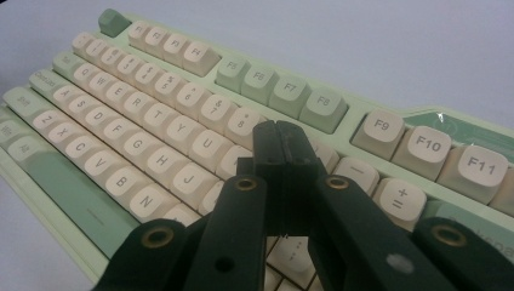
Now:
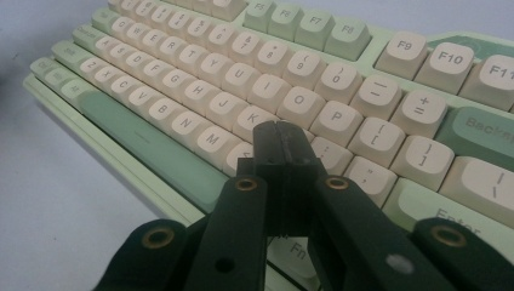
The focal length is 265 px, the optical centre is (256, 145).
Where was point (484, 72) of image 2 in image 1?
[462, 163]
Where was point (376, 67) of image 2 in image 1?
[353, 142]
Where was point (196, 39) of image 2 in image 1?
[164, 97]
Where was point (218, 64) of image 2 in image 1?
[186, 130]
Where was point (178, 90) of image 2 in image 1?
[141, 159]
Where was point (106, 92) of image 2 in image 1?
[62, 153]
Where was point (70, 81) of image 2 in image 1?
[21, 139]
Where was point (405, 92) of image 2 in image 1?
[383, 176]
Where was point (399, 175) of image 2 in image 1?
hidden
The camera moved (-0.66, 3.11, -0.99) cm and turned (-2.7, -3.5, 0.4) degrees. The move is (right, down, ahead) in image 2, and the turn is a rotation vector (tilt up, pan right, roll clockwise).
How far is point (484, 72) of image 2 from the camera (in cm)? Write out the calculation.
Same point in image 1: (462, 163)
Lens distortion: small
With the camera's turn undone = (462, 163) rotated by (2.7, 3.5, -0.4) degrees = (489, 150)
Parallax in y = 150 - 72 = 78 px
Pixels from centre = 150 - 145 = 5 px
Depth = (focal length * move down - pixels from centre * move ahead) / parallax = (265 * 3.11 - 5 * (-0.99)) / 78 = (824.15 - (-4.95)) / 78 = 829.1 / 78 = 10.6 cm
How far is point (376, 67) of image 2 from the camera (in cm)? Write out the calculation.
Same point in image 1: (353, 142)
Lens distortion: small
With the camera's turn undone = (353, 142) rotated by (2.7, 3.5, -0.4) degrees = (372, 129)
Parallax in y = 129 - 67 = 62 px
Pixels from centre = 129 - 145 = -16 px
Depth = (focal length * move down - pixels from centre * move ahead) / parallax = (265 * 3.11 - (-16) * (-0.99)) / 62 = (824.15 - 15.84) / 62 = 808.31 / 62 = 13.0 cm
